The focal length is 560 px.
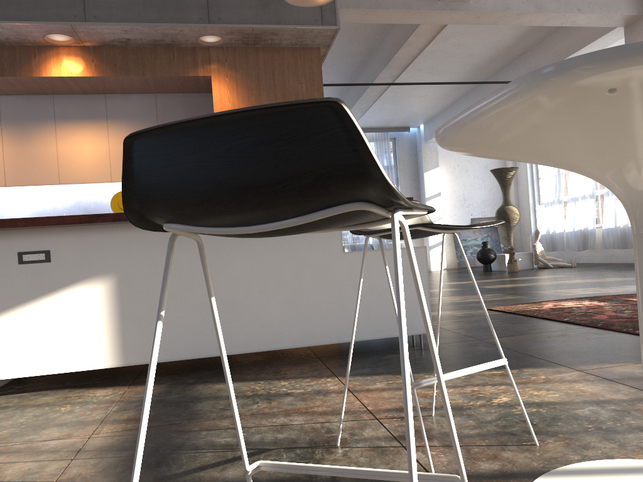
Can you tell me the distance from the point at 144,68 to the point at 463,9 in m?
3.66

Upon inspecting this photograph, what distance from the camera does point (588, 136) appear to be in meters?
1.11

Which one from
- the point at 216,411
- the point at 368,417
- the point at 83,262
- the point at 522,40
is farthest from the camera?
the point at 522,40

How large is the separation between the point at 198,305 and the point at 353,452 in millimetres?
1683

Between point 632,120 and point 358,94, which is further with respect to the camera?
point 358,94

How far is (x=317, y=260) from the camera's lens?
3.36 meters

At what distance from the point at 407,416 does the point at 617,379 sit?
2199 millimetres

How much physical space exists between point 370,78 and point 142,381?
7.44 metres

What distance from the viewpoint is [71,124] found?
18.2 feet

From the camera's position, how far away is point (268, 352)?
3880 millimetres

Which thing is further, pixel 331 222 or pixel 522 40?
pixel 522 40

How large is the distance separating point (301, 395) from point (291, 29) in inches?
143

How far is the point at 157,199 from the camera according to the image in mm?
733

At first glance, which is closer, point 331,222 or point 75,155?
point 331,222

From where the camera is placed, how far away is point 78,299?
308 centimetres

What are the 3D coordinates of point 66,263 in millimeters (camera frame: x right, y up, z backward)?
(-1537, -56, -3070)

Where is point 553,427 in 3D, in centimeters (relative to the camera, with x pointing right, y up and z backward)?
(72, -60, -191)

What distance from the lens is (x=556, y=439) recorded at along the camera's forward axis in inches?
71.0

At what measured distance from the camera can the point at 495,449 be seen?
5.75 feet

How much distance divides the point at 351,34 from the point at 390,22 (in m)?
1.97

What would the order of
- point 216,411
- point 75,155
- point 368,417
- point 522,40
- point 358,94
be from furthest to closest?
point 358,94 > point 522,40 > point 75,155 > point 216,411 > point 368,417

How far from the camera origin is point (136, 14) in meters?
4.71

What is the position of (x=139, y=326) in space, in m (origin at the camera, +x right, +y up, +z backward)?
(-1.16, -0.41, -3.14)
